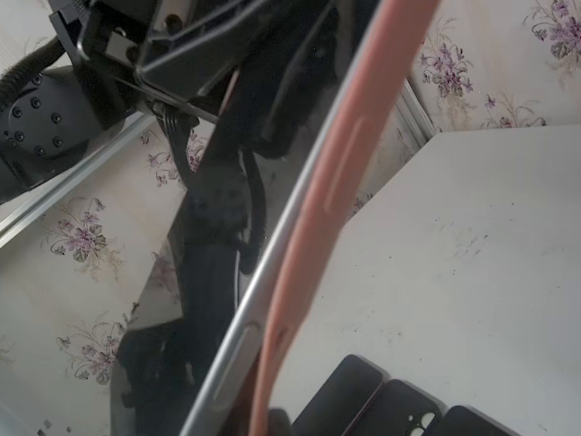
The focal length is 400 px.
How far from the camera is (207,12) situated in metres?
0.14

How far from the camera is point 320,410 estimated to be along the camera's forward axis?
0.49m

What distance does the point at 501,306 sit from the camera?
0.46 meters

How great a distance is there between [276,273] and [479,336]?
43.5 cm

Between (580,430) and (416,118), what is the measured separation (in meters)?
0.65

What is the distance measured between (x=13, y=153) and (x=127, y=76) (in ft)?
0.41

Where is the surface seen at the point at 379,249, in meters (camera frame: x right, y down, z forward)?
(0.141, 0.045, 0.674)

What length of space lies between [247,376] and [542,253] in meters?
0.49

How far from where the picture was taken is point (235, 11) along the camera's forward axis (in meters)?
0.12

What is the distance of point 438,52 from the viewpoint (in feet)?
2.58

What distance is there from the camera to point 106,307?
0.71 m

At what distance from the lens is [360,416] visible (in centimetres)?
45.0

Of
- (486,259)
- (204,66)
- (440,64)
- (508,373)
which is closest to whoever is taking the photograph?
(204,66)

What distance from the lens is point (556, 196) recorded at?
538 millimetres

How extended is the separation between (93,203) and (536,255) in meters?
0.66

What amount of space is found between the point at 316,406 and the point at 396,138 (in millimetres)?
593

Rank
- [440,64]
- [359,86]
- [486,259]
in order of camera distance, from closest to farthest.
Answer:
[359,86], [486,259], [440,64]

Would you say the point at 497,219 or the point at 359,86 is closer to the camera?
the point at 359,86

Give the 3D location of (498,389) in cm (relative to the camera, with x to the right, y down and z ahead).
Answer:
(18.8, 14.6, 39.8)

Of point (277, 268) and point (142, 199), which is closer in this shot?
point (277, 268)

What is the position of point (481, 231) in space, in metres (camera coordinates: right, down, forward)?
(0.253, 0.015, 0.569)

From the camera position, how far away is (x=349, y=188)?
0.253ft

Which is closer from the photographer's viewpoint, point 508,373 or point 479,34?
point 508,373
